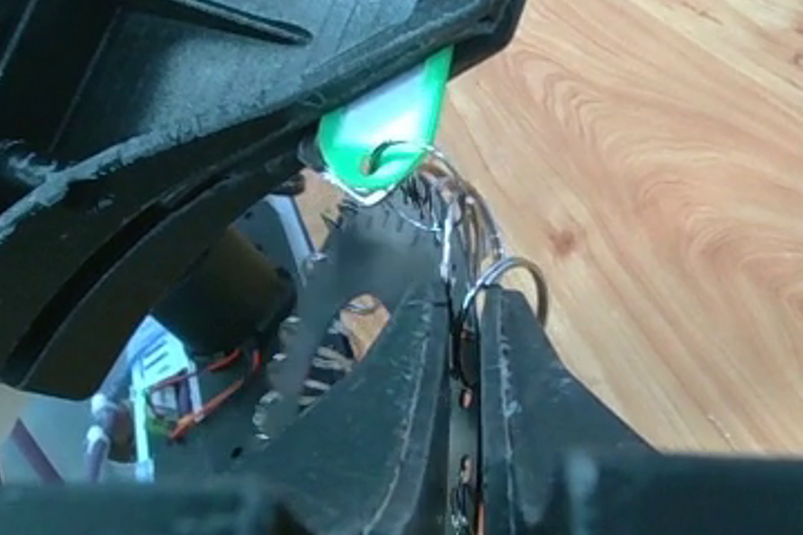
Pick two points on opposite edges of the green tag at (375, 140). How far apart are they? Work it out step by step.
Physical size ≈ 2.3 cm
Opposite edges: (325, 169), (441, 105)
Apparent size = √((441 − 325)² + (169 − 105)²) = 132 px
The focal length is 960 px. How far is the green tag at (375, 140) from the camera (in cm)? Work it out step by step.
Depth = focal length × physical size / apparent size = 960 × 2.3 / 132 = 16.7 cm
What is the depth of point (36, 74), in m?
0.17
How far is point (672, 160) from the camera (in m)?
0.45
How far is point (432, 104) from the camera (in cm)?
16.1
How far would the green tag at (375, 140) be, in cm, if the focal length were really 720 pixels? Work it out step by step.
Depth = focal length × physical size / apparent size = 720 × 2.3 / 132 = 12.5 cm
